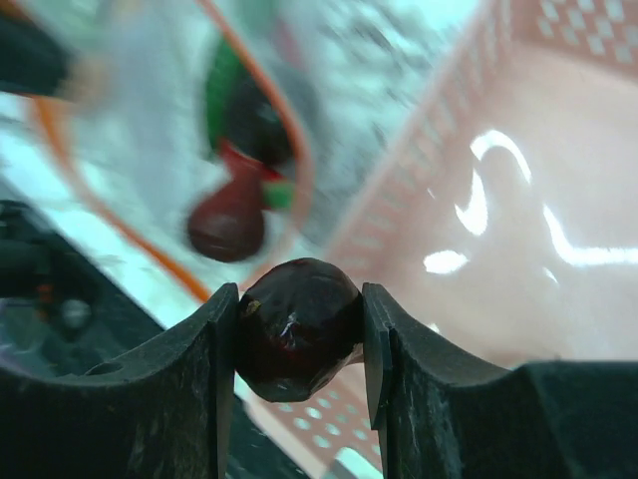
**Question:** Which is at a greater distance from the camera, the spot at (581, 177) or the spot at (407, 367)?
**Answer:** The spot at (581, 177).

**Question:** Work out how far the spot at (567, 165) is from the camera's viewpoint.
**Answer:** Approx. 23.9 centimeters.

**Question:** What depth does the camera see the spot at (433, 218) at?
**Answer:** Approx. 27.0 centimeters.

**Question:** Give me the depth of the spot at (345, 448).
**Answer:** Approx. 23.1 centimeters.

